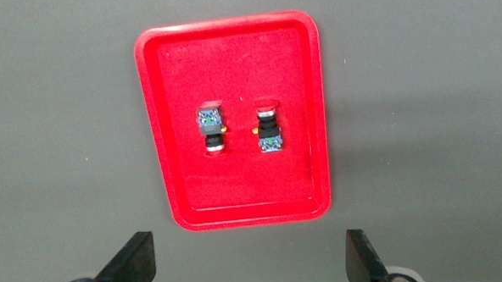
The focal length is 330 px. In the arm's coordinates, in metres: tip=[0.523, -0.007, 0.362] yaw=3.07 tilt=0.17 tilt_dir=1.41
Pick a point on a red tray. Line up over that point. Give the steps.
Red tray: at (251, 63)
Spot straight below the gripper: (268, 111)
Error right in the image: about -0.025 m
Error up in the image: about 0.070 m
Image right, in the arm's axes = (cos(yaw), sin(yaw)) = (cos(3.07), sin(3.07)) = (-0.997, 0.072)
Image up, in the arm's axes = (-sin(yaw), cos(yaw)) = (-0.072, -0.997)
Move = error right * image right + error up * image up = -0.025 * (-0.997, 0.072) + 0.070 * (-0.072, -0.997) = (0.020, -0.072) m
Goal = tip + move = (0.523, -0.007) + (0.020, -0.072) = (0.543, -0.079) m
Length of the move = sqrt(0.020^2 + (-0.072)^2) = 0.075 m
Lined up before the move (within 0.02 m)? 0.075 >= 0.02, so no
